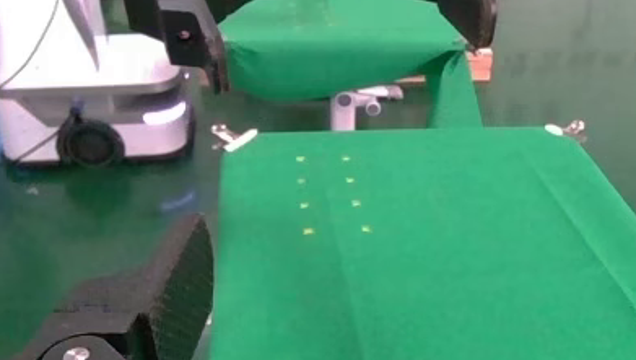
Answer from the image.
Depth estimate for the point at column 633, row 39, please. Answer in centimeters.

Roughly 278 cm.

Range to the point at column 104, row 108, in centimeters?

Roughly 186 cm.

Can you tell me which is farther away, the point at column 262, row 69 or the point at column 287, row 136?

The point at column 262, row 69.

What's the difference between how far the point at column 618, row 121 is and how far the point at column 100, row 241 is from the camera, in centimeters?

Roughly 54 cm.

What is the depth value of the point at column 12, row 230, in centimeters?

Roughly 175 cm.

